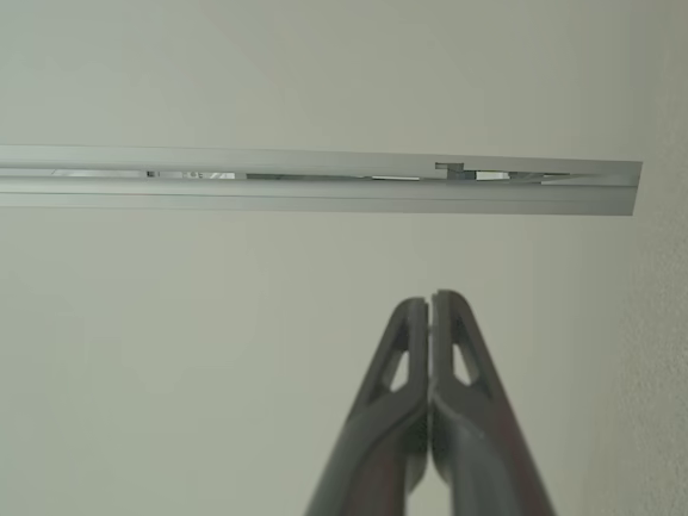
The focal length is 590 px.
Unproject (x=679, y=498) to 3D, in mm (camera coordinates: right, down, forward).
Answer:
(180, 131, 305)

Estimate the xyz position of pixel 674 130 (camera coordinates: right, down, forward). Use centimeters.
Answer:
(19.6, -7.5, 32.3)

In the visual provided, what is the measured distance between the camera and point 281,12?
53.0 centimetres

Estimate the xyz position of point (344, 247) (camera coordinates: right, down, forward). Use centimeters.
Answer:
(0.2, -1.1, 63.9)

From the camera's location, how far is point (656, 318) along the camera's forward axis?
1.138ft

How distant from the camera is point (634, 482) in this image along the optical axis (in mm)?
384

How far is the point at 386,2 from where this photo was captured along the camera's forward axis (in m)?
0.512

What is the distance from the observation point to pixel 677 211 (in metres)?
0.315

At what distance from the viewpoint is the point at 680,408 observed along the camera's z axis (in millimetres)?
306

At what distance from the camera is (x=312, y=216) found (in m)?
0.633

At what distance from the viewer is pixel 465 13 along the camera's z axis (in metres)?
0.508

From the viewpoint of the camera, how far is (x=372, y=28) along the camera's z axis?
0.524 m
